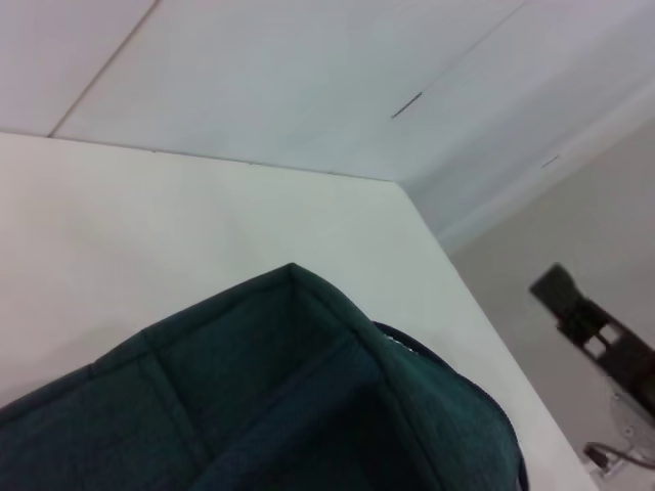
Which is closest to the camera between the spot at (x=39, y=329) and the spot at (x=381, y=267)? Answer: the spot at (x=39, y=329)
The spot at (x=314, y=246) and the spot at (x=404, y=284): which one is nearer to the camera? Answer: the spot at (x=314, y=246)
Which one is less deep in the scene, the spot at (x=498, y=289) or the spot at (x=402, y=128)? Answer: the spot at (x=402, y=128)
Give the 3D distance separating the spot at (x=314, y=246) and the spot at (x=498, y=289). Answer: 1078 mm
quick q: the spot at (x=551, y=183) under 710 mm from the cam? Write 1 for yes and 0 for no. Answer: 0
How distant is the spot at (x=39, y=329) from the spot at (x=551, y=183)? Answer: 1365 mm
